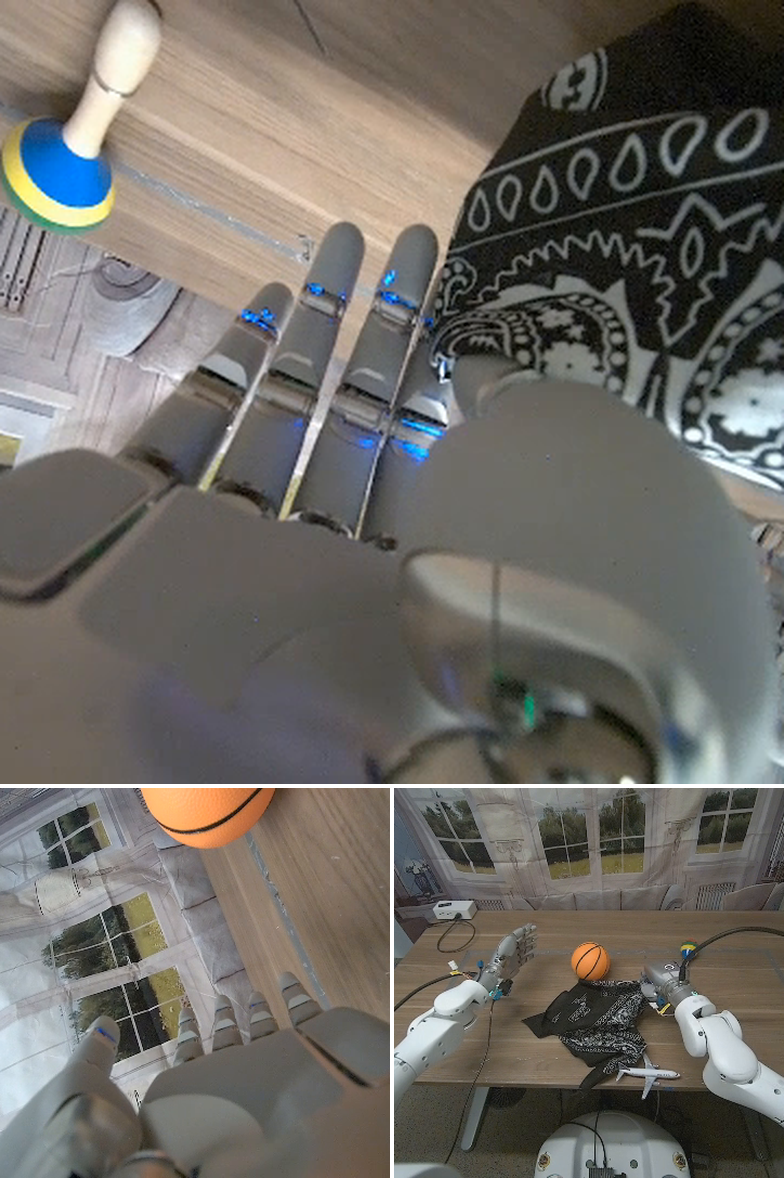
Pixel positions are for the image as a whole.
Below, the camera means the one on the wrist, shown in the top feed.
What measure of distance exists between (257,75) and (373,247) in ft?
0.391

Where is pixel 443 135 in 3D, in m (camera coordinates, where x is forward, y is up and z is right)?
(0.190, 0.091, 0.019)

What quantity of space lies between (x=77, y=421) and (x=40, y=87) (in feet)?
1.249

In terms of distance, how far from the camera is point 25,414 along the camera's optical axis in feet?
1.709

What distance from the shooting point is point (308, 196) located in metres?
0.268

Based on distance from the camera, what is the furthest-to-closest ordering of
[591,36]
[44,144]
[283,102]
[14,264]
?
[14,264] → [44,144] → [283,102] → [591,36]

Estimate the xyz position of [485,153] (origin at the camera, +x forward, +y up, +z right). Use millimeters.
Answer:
(192, 85, 35)

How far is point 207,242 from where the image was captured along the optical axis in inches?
15.38

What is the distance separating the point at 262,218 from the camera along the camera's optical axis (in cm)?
31.4

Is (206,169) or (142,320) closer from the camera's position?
(206,169)

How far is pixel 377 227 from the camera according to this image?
274mm

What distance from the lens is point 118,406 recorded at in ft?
1.818

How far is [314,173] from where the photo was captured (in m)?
0.245

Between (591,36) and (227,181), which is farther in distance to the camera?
(227,181)

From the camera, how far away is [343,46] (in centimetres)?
16.6
